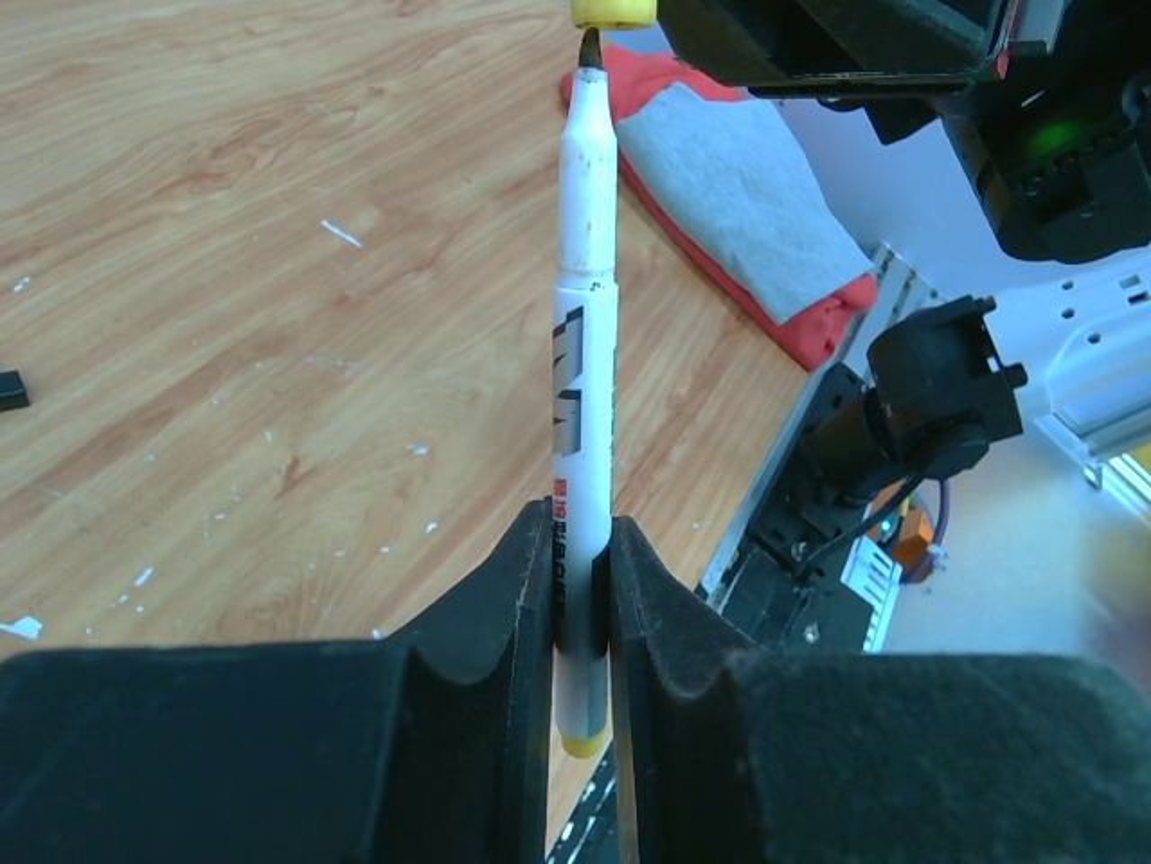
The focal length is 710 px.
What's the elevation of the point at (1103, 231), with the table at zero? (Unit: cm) about 25.7 cm
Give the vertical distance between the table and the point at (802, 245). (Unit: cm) about 4.0 cm
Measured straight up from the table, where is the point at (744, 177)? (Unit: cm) about 4.5 cm
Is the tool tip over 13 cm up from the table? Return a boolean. true
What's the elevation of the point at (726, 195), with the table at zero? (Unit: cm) about 4.0 cm
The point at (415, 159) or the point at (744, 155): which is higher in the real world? the point at (744, 155)
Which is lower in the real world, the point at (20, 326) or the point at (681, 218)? the point at (20, 326)
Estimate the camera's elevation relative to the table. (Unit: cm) about 33.2 cm
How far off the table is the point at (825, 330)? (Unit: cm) about 1.8 cm
